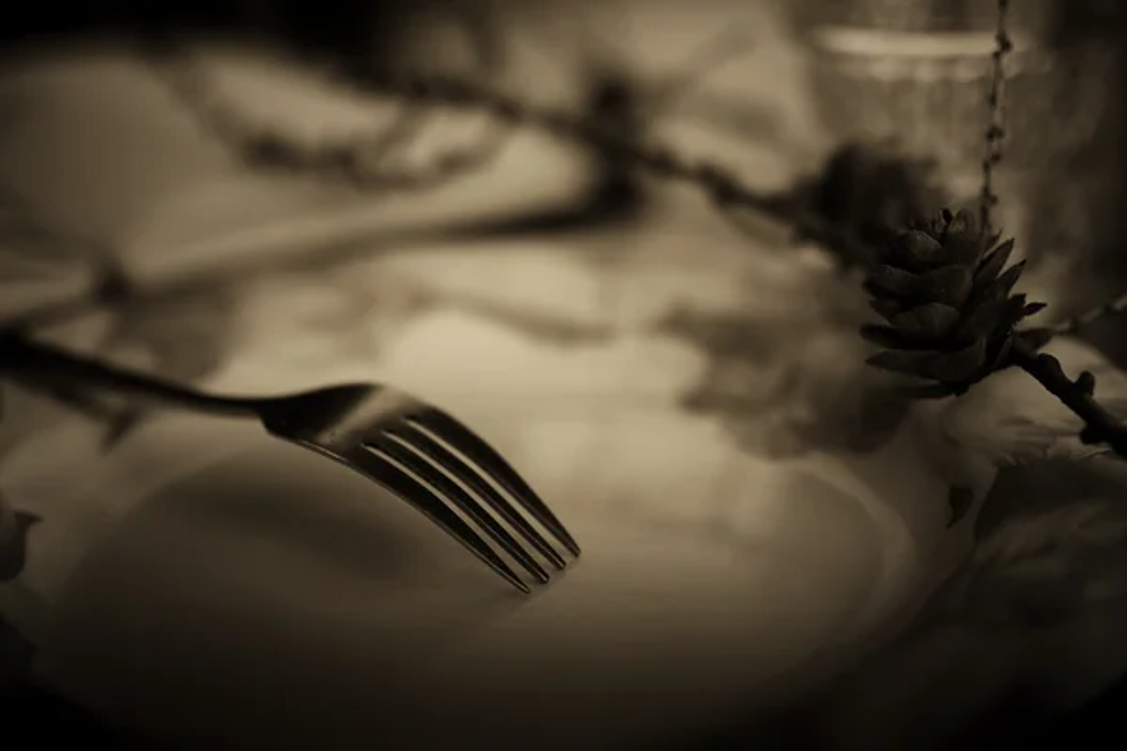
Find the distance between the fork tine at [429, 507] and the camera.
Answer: 0.224 meters.
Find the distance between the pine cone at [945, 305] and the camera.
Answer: 0.211 meters.
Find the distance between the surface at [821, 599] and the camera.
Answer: 0.213 meters.
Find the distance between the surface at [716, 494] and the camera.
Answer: 0.242 meters.
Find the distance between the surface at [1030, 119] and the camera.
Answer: 0.328 meters.
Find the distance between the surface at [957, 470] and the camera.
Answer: 0.235 meters.
